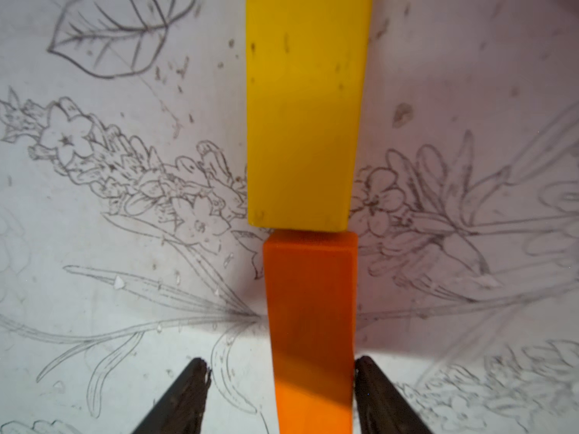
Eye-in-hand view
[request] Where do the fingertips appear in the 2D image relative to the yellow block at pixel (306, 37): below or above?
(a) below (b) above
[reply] (a)
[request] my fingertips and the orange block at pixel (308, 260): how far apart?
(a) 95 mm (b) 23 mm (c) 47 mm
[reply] (c)
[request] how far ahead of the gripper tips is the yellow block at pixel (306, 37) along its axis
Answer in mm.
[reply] 10 mm
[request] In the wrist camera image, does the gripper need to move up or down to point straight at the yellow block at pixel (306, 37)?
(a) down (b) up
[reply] (b)
